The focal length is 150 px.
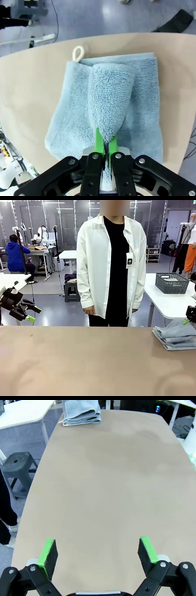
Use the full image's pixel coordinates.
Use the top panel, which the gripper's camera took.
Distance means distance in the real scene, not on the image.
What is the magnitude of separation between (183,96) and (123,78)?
0.094 m

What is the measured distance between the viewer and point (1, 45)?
307.6cm

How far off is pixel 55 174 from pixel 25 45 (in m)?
2.564

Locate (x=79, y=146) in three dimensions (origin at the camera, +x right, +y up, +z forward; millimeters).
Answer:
(-28, -71, 210)

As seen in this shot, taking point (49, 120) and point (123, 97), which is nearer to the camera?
point (123, 97)

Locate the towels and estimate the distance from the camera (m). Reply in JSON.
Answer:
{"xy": [141, 102], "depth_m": 0.191}

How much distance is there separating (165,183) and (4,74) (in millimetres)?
743

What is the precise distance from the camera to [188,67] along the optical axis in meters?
0.166

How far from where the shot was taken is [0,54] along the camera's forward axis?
3266 mm

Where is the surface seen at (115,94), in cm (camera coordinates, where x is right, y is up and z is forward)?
(1.8, 0.4, 15.1)

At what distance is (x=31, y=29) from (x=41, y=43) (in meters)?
0.403

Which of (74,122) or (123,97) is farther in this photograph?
(74,122)

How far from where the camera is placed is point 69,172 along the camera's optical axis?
9.2cm

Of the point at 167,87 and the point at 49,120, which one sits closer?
the point at 167,87

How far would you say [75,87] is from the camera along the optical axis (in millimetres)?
226

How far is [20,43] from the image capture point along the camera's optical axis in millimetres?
2292

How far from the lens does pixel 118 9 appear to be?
3.457 ft

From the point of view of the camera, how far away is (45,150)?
508 mm
